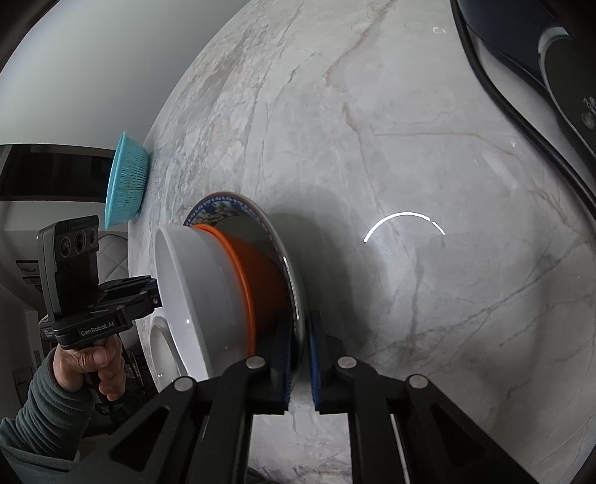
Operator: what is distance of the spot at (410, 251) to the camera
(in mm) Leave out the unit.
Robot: 115
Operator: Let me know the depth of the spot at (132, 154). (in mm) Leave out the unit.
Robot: 402
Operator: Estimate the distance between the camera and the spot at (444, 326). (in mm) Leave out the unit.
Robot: 99
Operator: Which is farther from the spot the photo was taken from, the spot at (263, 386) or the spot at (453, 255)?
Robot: spot at (453, 255)
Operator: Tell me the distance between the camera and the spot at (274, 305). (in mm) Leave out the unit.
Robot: 114
